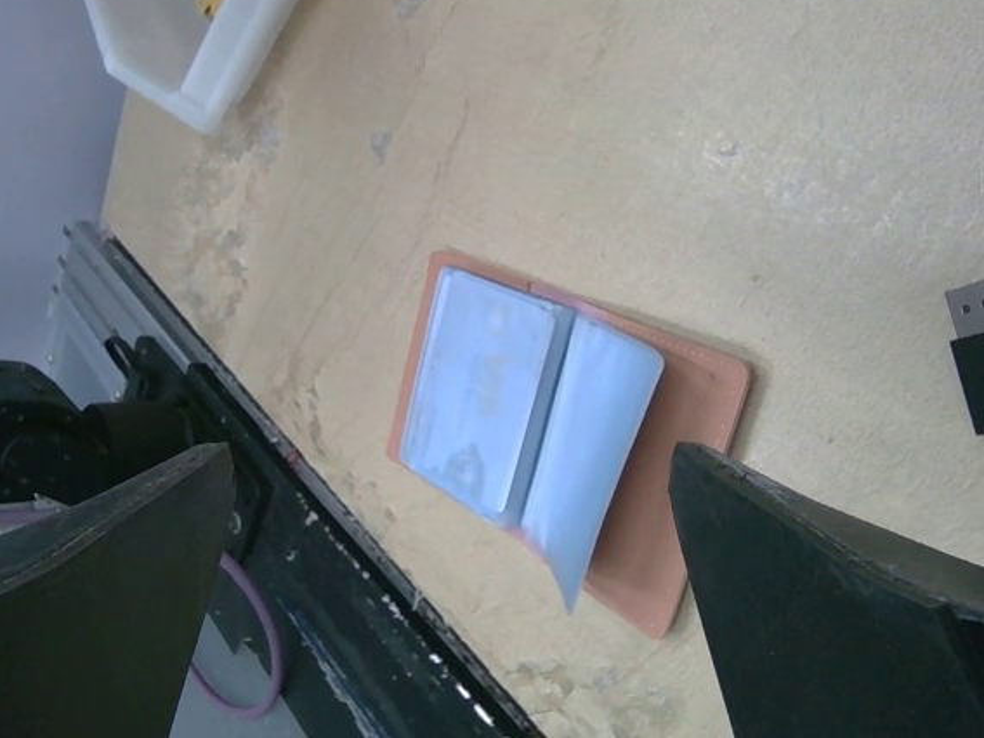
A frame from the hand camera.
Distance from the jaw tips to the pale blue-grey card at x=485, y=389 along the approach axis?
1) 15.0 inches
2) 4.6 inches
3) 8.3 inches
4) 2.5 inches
2

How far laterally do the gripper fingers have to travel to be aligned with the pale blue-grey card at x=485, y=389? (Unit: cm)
1.4 centimetres right

